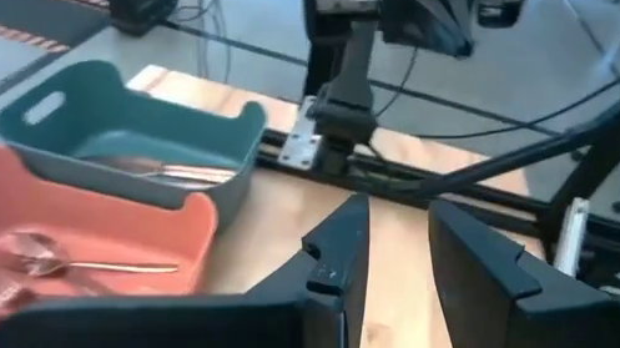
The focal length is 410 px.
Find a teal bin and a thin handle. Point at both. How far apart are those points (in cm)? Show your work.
Teal bin: pixel (85, 119), depth ≈ 56.3 cm
Thin handle: pixel (135, 268), depth ≈ 46.7 cm
Difference across the image ≈ 22.2 cm
Depth difference = 56.3 - 46.7 = 9.6 cm
Distance = √(difference across the image² + depth difference²) = √(22.2² + 9.6²) = 24.2 cm
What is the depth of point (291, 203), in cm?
59.3
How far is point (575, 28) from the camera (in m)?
3.732
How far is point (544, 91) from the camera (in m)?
2.753
